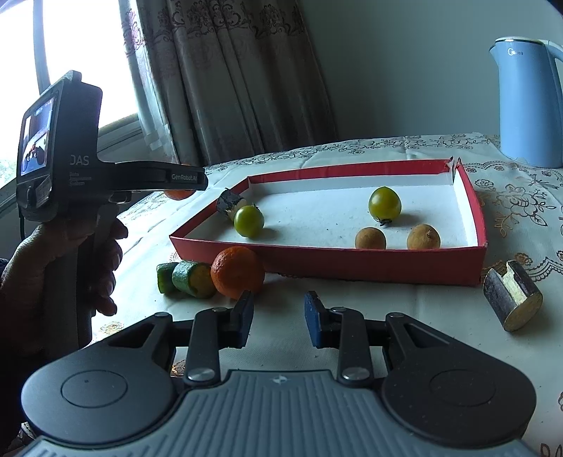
**is the green fruit at (249, 219) thinner than 3 inches across
[1] Yes
[2] No**
1

**Could you tell me how far apart the mandarin at (237, 270) and the green fruit at (249, 219) really are?
[1] 4 inches
[2] 14 inches
[3] 8 inches**
1

